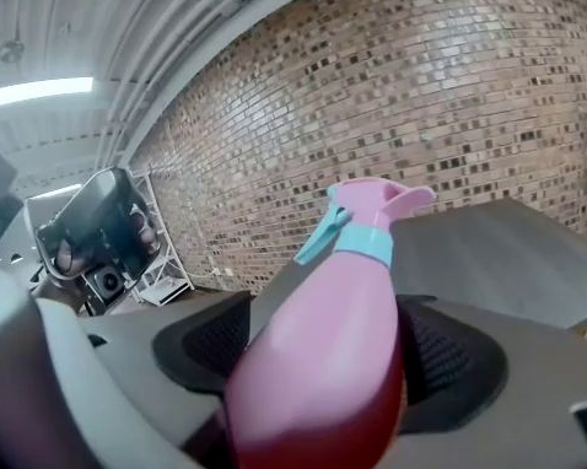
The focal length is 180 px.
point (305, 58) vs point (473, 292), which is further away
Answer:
I think point (305, 58).
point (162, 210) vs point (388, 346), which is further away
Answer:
I think point (162, 210).
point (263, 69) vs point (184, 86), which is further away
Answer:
I think point (184, 86).
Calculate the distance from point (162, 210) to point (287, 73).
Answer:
About 2.503 metres, straight-line.
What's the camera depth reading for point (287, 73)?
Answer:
Estimated at 0.928 metres.
